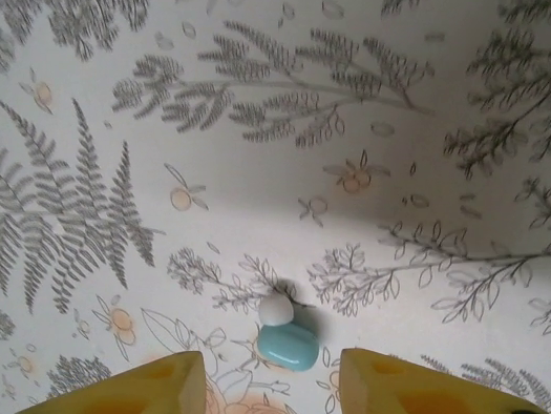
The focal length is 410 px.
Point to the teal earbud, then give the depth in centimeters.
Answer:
[285,346], 14.1 centimeters

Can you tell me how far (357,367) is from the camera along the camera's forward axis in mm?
79

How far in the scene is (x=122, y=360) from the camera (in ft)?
0.61

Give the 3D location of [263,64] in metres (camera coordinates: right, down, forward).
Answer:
(-0.004, -0.044, 0.128)

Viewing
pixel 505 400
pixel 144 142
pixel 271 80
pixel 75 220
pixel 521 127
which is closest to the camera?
pixel 505 400

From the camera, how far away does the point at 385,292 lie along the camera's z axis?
132 millimetres

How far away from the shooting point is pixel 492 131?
11.0 cm

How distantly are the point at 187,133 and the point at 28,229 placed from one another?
10.0 centimetres

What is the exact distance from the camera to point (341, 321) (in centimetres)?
14.0

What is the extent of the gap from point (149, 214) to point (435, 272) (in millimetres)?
105

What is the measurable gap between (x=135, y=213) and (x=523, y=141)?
0.13 m

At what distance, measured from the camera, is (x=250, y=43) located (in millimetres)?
128

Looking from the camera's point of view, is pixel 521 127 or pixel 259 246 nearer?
pixel 521 127

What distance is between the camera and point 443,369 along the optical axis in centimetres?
13.1

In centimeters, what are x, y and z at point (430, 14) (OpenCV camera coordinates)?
(4.1, -5.1, 10.9)

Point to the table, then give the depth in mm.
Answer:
(432, 207), 120 mm

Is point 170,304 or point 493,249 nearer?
point 493,249

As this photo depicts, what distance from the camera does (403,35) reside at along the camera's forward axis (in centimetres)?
11.2

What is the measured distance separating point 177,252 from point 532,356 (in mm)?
122
